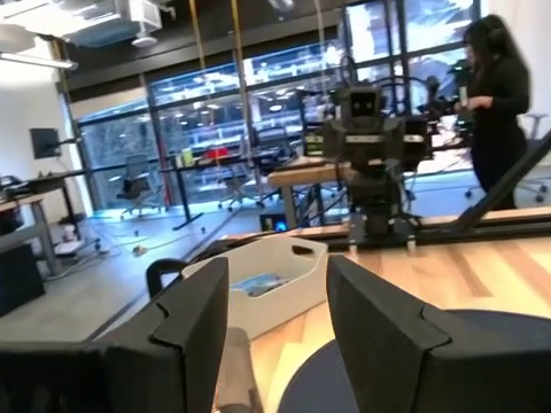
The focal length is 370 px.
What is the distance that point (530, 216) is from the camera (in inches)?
29.58

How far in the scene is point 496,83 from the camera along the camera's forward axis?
6.506 ft

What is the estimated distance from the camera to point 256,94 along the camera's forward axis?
4543 mm

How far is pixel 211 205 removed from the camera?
487.9 cm

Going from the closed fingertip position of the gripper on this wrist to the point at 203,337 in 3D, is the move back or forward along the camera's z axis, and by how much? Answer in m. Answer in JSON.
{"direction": "back", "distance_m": 0.039}

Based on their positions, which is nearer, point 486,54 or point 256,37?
point 486,54

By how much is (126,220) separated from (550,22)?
5223 millimetres

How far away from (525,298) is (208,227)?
389.6cm

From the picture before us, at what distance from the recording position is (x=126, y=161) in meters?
5.063

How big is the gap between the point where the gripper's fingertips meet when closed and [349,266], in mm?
22

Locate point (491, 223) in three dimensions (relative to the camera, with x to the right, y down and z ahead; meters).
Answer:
(0.415, 0.032, 0.747)

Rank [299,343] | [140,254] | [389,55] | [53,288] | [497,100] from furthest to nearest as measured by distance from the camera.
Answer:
1. [389,55]
2. [140,254]
3. [53,288]
4. [497,100]
5. [299,343]

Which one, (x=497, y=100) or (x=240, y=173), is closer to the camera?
(x=497, y=100)

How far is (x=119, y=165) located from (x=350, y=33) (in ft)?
11.237

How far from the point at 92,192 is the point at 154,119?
1422mm

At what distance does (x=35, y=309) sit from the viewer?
2.757 meters

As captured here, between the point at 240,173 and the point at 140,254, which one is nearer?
the point at 140,254

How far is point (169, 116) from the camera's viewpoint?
483.6cm

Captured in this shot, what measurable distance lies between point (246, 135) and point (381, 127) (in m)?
4.055

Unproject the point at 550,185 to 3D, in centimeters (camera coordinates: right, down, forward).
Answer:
(274.0, -21.1, 391.8)

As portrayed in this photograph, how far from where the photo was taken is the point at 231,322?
46.5cm

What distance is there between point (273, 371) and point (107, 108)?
5.358m

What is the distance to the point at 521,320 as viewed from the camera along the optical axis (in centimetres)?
45.2

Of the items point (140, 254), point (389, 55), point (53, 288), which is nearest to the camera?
point (53, 288)

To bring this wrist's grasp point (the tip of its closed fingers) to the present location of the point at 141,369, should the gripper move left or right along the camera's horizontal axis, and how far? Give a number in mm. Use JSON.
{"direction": "left", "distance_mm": 17}

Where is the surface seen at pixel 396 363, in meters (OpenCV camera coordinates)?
(0.022, 0.029, 0.069)

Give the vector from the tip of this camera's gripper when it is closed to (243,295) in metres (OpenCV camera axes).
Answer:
(-0.042, 0.092, 0.357)
